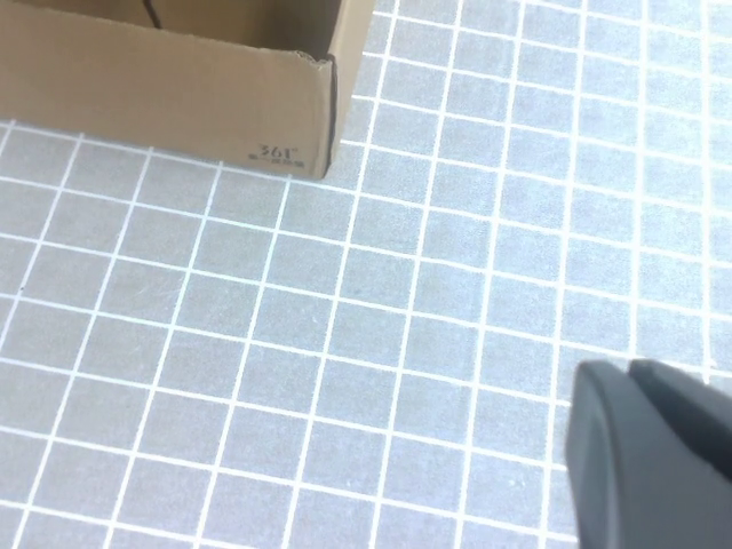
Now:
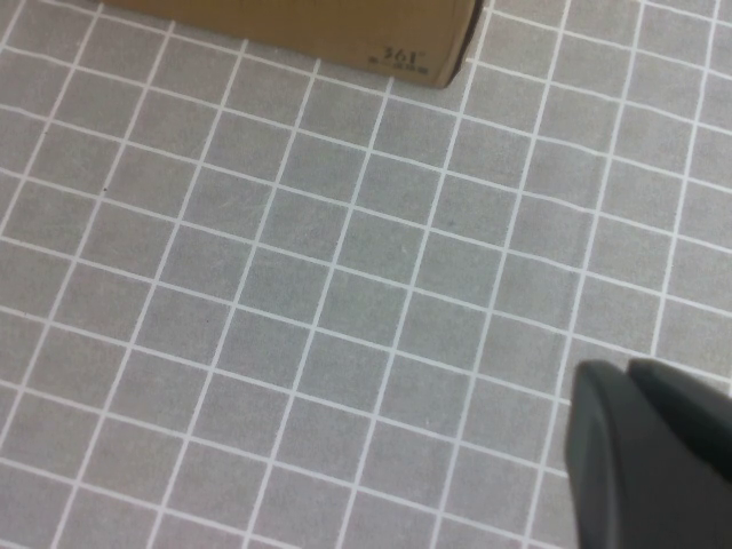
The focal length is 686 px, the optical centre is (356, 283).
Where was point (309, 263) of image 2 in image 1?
[225, 341]
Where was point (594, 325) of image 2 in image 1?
[496, 374]
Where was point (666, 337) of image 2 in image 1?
[563, 380]
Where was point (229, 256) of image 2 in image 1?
[146, 341]
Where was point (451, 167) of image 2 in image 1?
[353, 240]
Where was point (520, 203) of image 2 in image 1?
[419, 268]
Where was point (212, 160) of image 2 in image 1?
[126, 252]
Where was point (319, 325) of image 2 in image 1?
[238, 399]
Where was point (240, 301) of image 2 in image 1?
[159, 383]
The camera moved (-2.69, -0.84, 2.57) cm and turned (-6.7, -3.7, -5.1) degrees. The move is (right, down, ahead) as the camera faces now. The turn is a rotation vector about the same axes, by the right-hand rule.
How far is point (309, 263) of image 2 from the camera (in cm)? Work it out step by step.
Same point in image 1: (225, 341)
Lens distortion: small
Corrected for the turn = (225, 341) rotated by (6.7, 3.7, 5.1) degrees = (270, 251)
Shift in x = 270 - 309 = -39 px
Pixels from centre = 270 - 356 = -86 px
Depth = (focal length * move right - pixels from centre * move ahead) / shift = (686 * (-2.69) - (-86) * 2.57) / (-39) = (-1845.34 - (-221.02)) / (-39) = -1624.32 / (-39) = 41.6 cm
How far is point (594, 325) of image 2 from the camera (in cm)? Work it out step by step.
Same point in image 1: (496, 374)
Lens distortion: small
Corrected for the turn = (496, 374) rotated by (6.7, 3.7, 5.1) degrees = (536, 308)
Shift in x = 536 - 594 = -58 px
Pixels from centre = 536 - 356 = 180 px
Depth = (focal length * move right - pixels from centre * move ahead) / shift = (686 * (-2.69) - 180 * 2.57) / (-58) = (-1845.34 - 462.6) / (-58) = -2307.94 / (-58) = 39.8 cm
